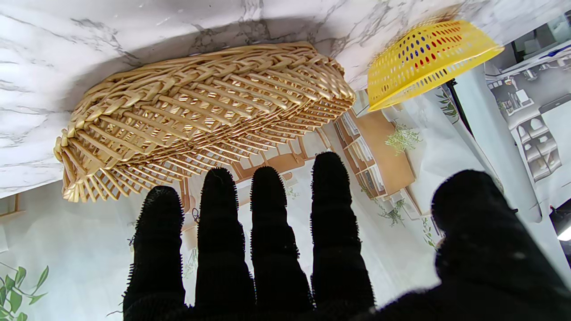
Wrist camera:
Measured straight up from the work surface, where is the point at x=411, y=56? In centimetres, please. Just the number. 3.6
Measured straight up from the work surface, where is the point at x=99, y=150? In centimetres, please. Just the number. 5.7
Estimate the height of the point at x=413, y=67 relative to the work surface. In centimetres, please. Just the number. 5.3
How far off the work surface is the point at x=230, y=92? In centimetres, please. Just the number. 4.8
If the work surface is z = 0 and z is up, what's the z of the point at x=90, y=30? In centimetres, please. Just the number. 0.0
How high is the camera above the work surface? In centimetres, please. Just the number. 12.0
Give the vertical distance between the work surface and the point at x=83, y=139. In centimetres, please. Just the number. 4.3
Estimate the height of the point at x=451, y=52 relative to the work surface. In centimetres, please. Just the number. 5.6
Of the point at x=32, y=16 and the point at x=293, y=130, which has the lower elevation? point at x=32, y=16
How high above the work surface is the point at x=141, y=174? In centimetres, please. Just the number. 5.3
